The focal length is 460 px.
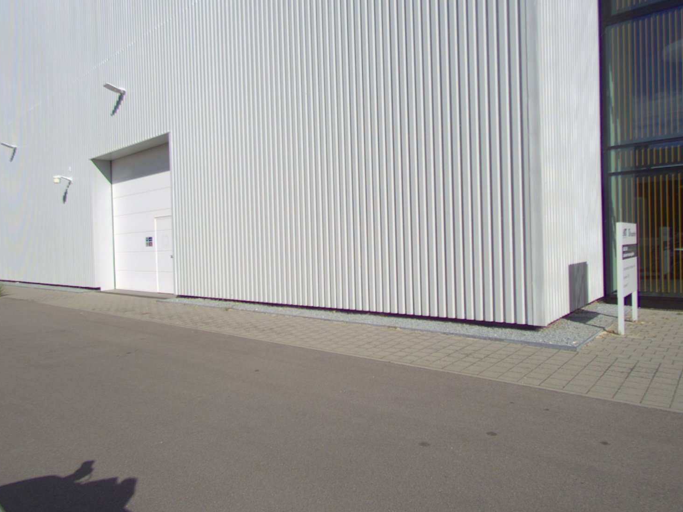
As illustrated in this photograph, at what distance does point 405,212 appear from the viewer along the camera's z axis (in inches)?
301

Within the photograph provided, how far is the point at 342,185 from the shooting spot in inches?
331

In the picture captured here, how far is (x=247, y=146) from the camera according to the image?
33.0ft

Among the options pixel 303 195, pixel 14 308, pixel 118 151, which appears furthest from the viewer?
pixel 118 151

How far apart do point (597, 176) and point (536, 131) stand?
10.5ft

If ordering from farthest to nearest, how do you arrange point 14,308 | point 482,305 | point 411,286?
point 14,308, point 411,286, point 482,305

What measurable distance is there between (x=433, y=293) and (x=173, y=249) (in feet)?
28.8

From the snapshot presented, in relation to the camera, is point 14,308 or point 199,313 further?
point 14,308

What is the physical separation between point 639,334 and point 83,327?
30.0ft

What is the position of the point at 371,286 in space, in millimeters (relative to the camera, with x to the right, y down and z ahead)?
(525, 522, 8122)

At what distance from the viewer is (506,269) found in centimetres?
662

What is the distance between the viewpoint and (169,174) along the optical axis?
43.9ft

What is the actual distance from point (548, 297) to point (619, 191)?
4.16 m

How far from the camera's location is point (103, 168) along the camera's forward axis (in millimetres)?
15620

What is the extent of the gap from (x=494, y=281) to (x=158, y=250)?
414 inches

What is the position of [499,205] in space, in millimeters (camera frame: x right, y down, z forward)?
(2229, -705, 6615)

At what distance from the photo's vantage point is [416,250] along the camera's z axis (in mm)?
7512

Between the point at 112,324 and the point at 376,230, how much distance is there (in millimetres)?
5227

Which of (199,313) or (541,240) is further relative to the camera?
(199,313)

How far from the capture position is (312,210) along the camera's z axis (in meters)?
8.91

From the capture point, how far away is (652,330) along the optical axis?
6.57 meters

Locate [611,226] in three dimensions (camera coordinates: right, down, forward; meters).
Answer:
(5.22, -0.56, 9.12)

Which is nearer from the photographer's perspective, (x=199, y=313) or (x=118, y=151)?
(x=199, y=313)
